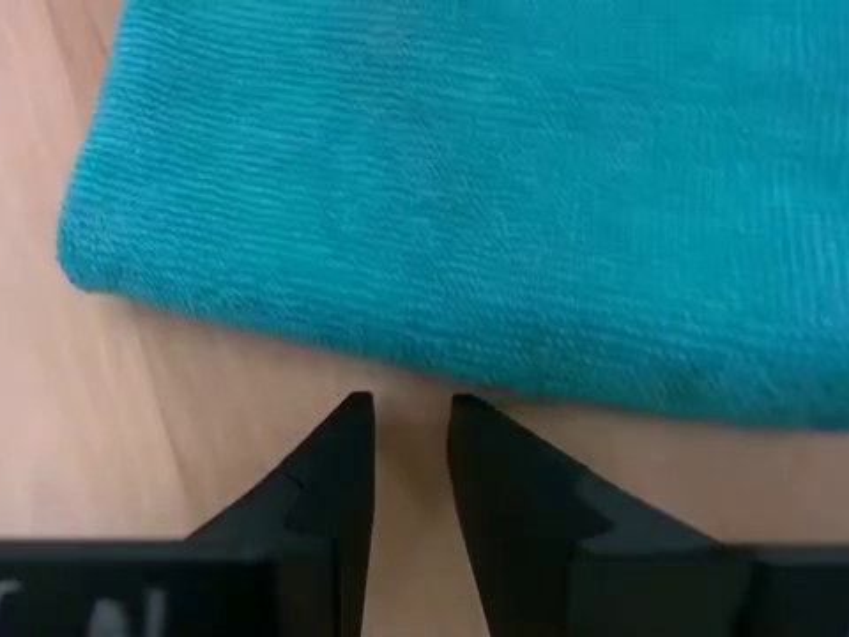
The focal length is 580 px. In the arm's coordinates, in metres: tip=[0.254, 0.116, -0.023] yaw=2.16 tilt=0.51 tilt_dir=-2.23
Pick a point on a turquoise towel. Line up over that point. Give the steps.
Turquoise towel: at (558, 197)
Spot straight below the gripper: (427, 416)
Gap right in the picture ≈ 0.023 m
Gap up in the picture ≈ 0.038 m
Picture right, in the arm's axes = (cos(yaw), sin(yaw)) = (cos(2.16), sin(2.16)) = (-0.556, 0.831)
Picture up, in the arm's axes = (-sin(yaw), cos(yaw)) = (-0.831, -0.556)
Move = gap right * picture right + gap up * picture up = 0.023 * (-0.556, 0.831) + 0.038 * (-0.831, -0.556) = (-0.044, -0.002) m
Goal = tip + move = (0.254, 0.116) + (-0.044, -0.002) = (0.210, 0.114) m
Length of the move = sqrt((-0.044)^2 + (-0.002)^2) = 0.044 m
Lined up already (within 0.02 m)? 0.044 >= 0.02, so no
